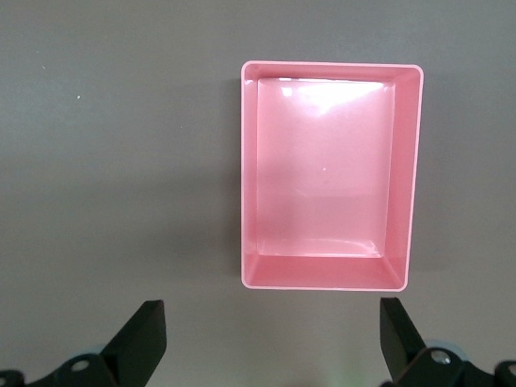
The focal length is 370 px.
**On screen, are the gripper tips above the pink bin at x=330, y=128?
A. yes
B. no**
B. no

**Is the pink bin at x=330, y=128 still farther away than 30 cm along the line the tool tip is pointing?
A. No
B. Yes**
B. Yes

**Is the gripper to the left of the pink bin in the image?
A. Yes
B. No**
A. Yes

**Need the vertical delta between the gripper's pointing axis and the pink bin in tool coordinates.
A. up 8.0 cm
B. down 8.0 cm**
A. up 8.0 cm

